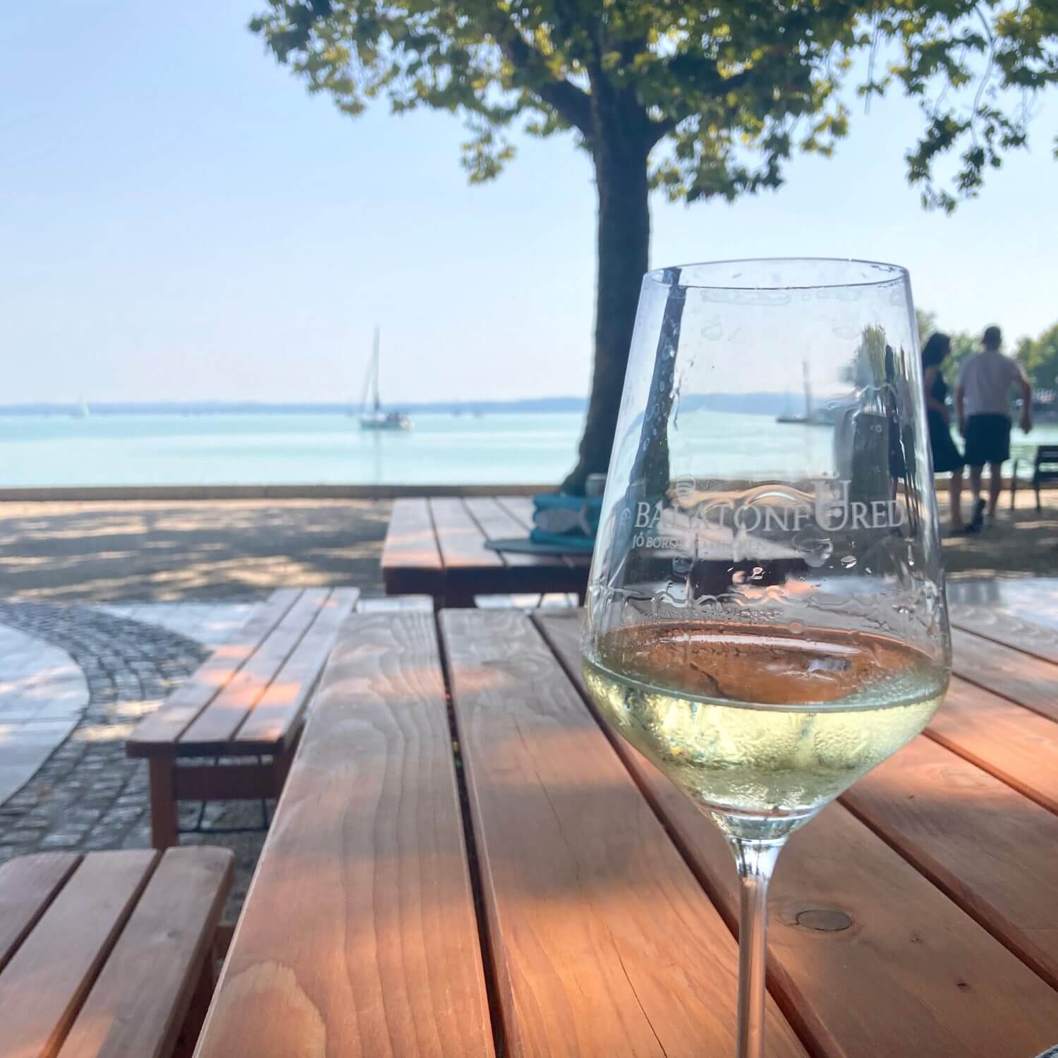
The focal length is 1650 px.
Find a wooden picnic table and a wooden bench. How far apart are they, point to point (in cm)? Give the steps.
Wooden picnic table: pixel (465, 556), depth ≈ 412.7 cm
Wooden bench: pixel (241, 709), depth ≈ 355.3 cm
Difference across the image ≈ 56.0 cm
Depth difference = 412.7 - 355.3 = 57.4 cm
Straight-line distance = √(difference across the image² + depth difference²) = √(56.0² + 57.4²) = 80.2 cm
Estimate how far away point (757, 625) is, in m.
1.80
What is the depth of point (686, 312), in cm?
179.3
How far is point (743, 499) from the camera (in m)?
1.80
